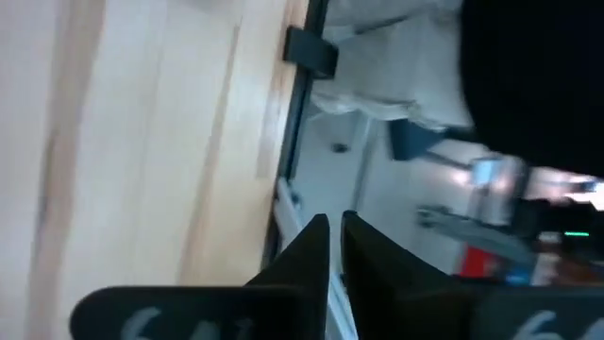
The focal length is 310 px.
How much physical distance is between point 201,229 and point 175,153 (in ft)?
0.182

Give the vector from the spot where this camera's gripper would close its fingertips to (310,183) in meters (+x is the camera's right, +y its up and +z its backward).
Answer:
(-0.005, 0.010, -0.165)

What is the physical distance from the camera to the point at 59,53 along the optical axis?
134 millimetres

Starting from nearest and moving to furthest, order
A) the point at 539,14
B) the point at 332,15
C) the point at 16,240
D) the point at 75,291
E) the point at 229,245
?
the point at 16,240 < the point at 75,291 < the point at 229,245 < the point at 332,15 < the point at 539,14

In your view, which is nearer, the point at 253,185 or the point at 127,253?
the point at 127,253

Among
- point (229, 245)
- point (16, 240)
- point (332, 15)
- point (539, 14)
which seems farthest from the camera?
point (539, 14)

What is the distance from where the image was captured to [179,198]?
19.0cm

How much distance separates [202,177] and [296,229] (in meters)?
0.081

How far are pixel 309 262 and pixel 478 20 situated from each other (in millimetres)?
612

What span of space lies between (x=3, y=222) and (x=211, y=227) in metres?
0.105

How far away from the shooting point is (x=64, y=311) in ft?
0.514

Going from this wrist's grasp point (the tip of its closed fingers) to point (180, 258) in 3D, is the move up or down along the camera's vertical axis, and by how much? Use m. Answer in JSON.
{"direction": "down", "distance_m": 0.037}

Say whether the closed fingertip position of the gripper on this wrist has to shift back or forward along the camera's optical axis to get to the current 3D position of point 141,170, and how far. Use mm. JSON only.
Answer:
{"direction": "forward", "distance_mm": 60}

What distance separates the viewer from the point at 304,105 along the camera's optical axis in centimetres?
24.6

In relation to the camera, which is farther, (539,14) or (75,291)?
(539,14)

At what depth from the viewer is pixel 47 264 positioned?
0.147 metres

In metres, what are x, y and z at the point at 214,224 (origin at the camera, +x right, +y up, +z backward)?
(-0.063, -0.036, -0.213)

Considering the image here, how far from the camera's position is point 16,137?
0.425 ft

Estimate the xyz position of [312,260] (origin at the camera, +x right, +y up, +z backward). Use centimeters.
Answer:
(0.2, -2.0, -7.0)

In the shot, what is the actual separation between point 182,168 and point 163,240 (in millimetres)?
46

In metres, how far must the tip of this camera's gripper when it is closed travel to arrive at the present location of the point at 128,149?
0.121

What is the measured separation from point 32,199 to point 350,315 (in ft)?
0.635

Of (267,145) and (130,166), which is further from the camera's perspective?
(267,145)

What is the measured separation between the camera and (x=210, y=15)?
0.179 m

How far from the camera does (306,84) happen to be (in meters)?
0.242

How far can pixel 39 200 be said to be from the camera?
0.457 ft

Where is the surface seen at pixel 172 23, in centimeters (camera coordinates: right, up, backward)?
(-7.2, 8.1, -16.4)
